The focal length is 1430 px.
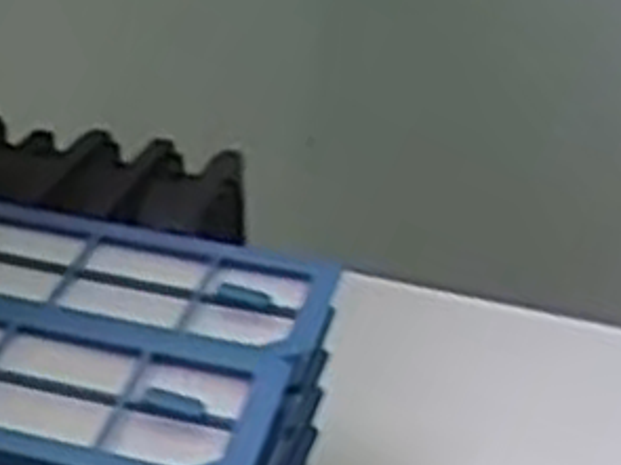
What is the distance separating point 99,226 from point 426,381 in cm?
28.1

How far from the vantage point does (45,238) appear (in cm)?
60.1

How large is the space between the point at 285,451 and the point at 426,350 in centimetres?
27.3

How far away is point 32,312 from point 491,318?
32.1 centimetres

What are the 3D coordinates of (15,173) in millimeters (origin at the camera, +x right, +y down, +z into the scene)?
(-149, -30, 717)

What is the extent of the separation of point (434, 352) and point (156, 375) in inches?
12.44

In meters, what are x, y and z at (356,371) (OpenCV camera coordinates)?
(0.026, 0.080, 0.844)

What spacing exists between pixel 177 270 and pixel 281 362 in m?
0.096

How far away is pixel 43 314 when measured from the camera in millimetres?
538

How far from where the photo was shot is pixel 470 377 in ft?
2.687

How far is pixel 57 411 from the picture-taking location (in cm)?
50.0

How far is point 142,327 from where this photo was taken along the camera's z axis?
1.782ft

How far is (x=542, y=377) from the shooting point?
0.807 m

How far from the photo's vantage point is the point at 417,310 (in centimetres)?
79.6

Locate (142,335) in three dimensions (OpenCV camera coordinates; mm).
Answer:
(-63, 39, 537)

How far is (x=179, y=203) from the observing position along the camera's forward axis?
702 millimetres

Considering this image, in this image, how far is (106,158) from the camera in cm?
70.2
